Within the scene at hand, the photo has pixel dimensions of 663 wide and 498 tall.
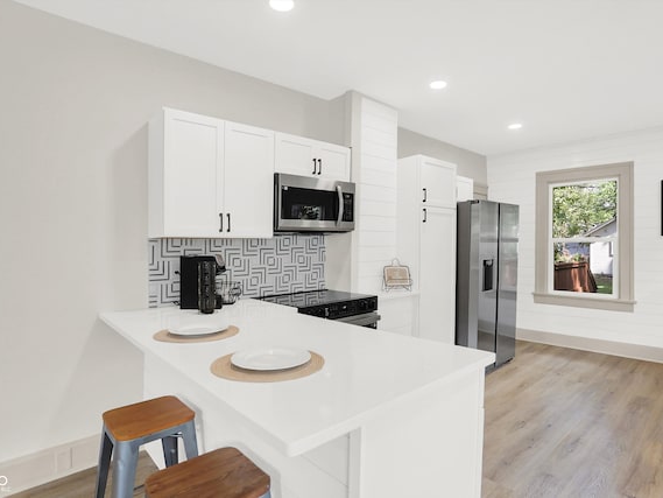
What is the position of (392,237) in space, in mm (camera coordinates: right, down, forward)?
(573, -110, 3671)

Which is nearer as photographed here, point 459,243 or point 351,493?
point 351,493

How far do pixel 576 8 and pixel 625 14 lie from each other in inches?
12.8

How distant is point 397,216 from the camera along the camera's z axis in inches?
152

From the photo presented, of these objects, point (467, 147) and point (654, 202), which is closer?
point (654, 202)

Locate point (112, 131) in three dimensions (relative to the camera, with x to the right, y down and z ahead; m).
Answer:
(-1.35, -0.73, 2.48)

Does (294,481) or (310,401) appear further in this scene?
(294,481)

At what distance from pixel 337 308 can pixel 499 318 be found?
2352 mm

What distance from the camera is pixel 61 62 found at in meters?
2.32

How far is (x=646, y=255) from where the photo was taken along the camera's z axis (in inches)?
174

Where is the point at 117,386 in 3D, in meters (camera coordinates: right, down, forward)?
(-1.33, 0.85, 2.49)

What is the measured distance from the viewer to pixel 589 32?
240 centimetres

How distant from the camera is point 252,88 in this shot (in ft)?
10.2

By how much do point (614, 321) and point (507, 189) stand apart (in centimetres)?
218

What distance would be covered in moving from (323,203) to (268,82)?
3.58 ft

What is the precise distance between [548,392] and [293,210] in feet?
9.21

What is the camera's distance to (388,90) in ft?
11.0

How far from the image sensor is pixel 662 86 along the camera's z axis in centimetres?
321

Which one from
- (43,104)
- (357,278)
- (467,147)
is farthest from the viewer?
(467,147)

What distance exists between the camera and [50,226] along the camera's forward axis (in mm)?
2286

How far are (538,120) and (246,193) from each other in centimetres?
329

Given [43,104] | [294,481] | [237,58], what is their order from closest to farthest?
[294,481] < [43,104] < [237,58]

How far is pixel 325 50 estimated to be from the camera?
270 centimetres
